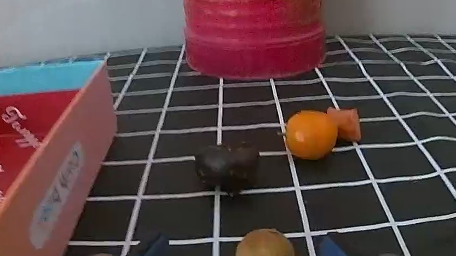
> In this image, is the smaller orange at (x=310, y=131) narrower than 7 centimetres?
yes
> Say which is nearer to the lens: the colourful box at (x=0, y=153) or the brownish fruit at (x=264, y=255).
the brownish fruit
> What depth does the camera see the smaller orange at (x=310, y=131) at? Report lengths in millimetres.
approximately 244 millimetres
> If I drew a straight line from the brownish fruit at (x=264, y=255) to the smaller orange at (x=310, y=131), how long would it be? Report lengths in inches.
approximately 4.0 inches
